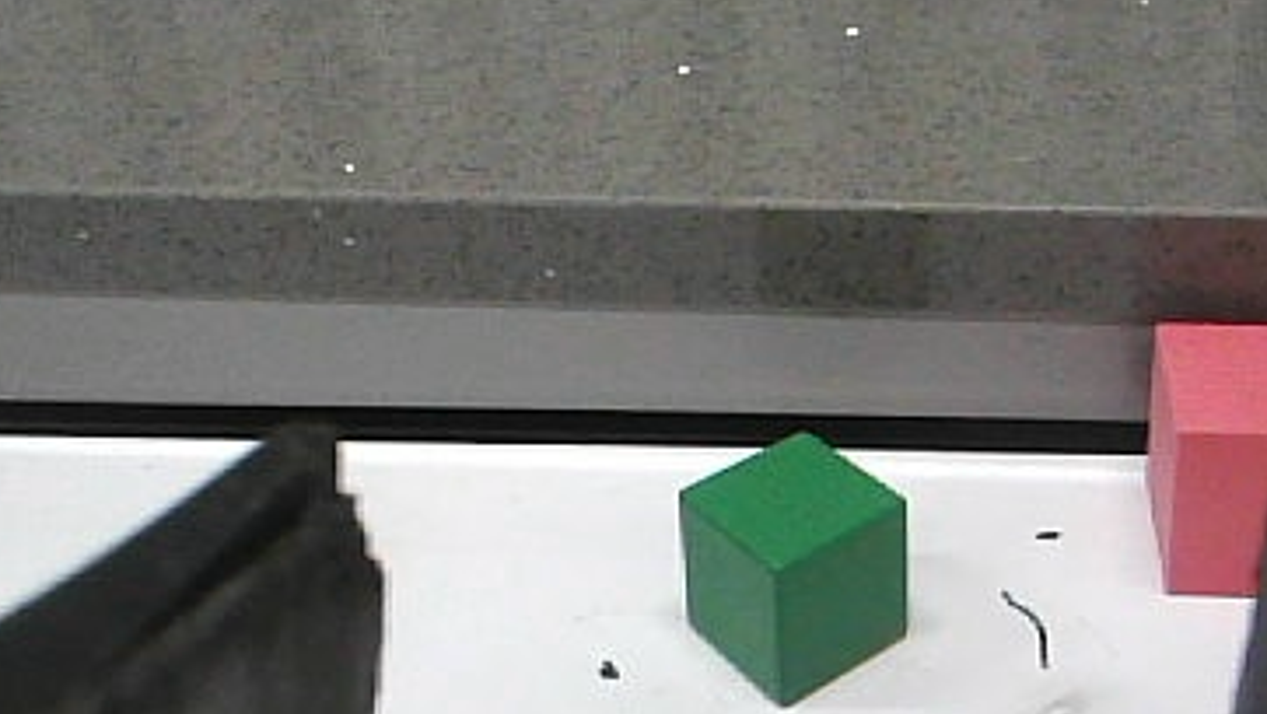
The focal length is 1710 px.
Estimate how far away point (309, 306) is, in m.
0.587
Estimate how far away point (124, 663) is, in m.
0.079
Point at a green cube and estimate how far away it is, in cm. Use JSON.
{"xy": [796, 568], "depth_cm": 46.8}
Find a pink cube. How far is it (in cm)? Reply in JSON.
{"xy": [1254, 407], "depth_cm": 50.8}
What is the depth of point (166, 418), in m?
0.615
